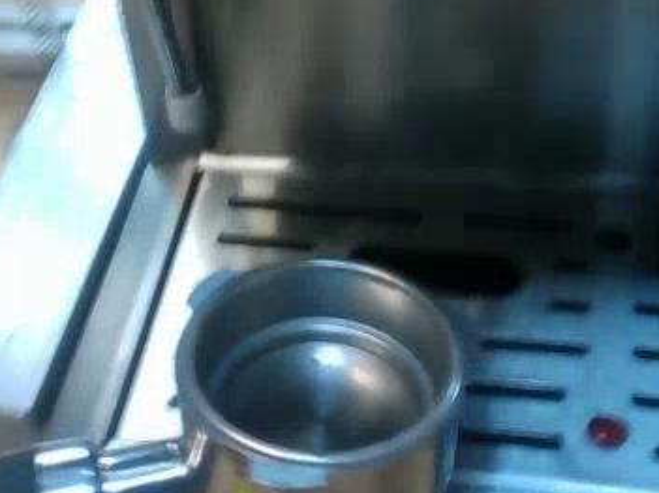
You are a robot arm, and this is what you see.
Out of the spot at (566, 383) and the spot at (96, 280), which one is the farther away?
spot at (96, 280)
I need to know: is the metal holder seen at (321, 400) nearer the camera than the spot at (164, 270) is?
Yes.
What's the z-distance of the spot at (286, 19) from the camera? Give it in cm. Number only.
34.5
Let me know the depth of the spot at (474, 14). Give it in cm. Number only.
33.2
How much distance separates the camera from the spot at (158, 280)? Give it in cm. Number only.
37.0
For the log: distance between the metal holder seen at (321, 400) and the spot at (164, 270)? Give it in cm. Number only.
10.6
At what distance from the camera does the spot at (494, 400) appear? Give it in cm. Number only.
32.6
